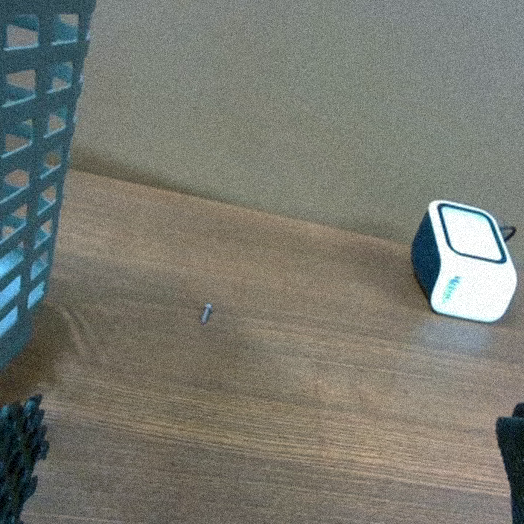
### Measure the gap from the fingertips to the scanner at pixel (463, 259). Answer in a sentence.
The straight-line distance between the gripper tips and the scanner at pixel (463, 259) is 446 millimetres.

